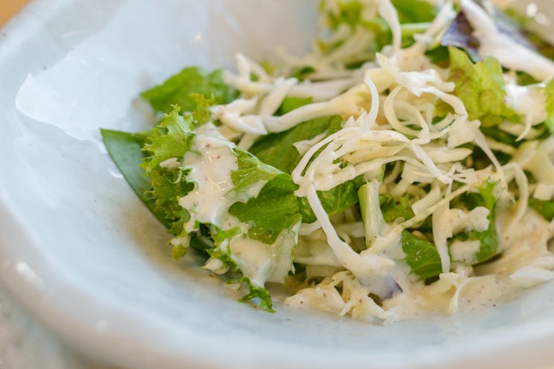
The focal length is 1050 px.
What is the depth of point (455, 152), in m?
0.289
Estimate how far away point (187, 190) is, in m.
0.272
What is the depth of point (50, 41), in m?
0.291
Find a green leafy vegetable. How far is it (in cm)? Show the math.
Pixel: (187, 89)
Edge pixels: (141, 97), (235, 89)
Apparent span = √((235 - 141)² + (97 - 89)²) = 94 px
Actual span ≈ 2.8 cm
Distance from the camera = focal length · actual span / apparent span = 1050 · 2.8 / 94 = 31.3 cm
